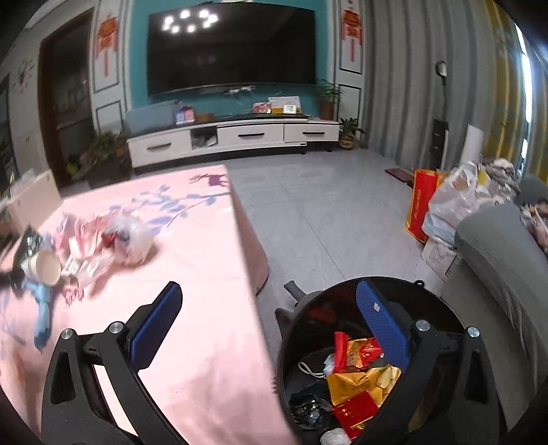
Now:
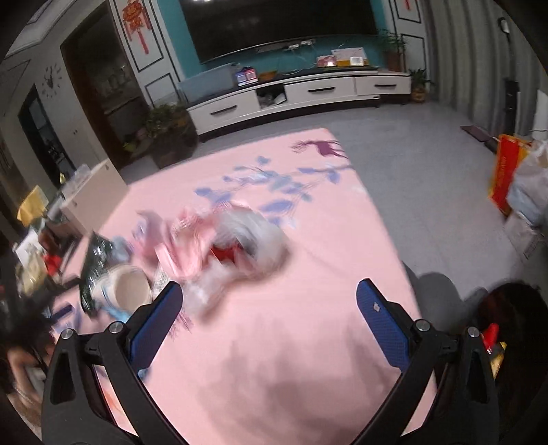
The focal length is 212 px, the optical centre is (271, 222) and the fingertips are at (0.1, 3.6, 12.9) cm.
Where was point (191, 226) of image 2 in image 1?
[93, 222]
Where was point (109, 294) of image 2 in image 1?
[32, 265]
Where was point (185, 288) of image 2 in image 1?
[80, 264]
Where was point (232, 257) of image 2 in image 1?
[113, 244]
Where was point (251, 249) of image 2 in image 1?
[125, 239]
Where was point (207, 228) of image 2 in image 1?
[104, 225]
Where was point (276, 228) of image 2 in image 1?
[151, 231]
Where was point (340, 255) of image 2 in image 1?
[194, 254]
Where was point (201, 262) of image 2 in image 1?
[95, 249]
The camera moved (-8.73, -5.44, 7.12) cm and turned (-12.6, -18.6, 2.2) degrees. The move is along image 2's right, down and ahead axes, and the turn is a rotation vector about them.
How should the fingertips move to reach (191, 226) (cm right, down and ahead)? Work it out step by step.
In image 1: (93, 222)
Lens distortion: too large to triangulate
Depth ≈ 23.2 cm
Right of the camera ≈ -9.2 cm
Down from the camera ≈ 0.4 cm
Offset = (right, down, depth) - fingertips = (-9.2, 0.4, 23.2) - (0.1, 3.6, 12.9) = (-9.3, -3.2, 10.3) cm
Between the fingers? no
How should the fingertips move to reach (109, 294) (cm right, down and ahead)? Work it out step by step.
In image 1: (32, 265)
Lens distortion: too large to triangulate
Depth ≈ 18.0 cm
Right of the camera ≈ -18.7 cm
Down from the camera ≈ 8.4 cm
Offset = (right, down, depth) - fingertips = (-18.7, 8.4, 18.0) - (0.1, 3.6, 12.9) = (-18.8, 4.8, 5.1) cm
Between the fingers? no
